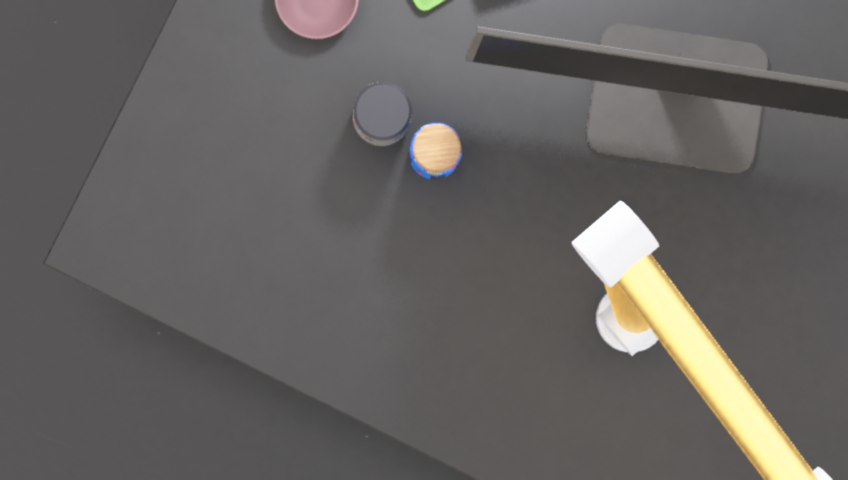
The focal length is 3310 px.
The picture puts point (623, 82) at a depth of 4.13 meters.
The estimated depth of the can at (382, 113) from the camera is 4.16 meters.
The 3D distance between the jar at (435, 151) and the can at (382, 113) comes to 0.08 meters.
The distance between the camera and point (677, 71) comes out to 3.90 meters.
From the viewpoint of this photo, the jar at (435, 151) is 4.14 meters away.
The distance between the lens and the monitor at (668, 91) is 4.16 meters.
